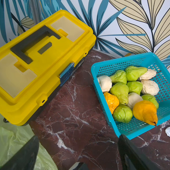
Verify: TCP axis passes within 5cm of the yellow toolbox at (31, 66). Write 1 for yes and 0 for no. 0
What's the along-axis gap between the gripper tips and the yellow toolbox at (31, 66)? Approximately 168mm
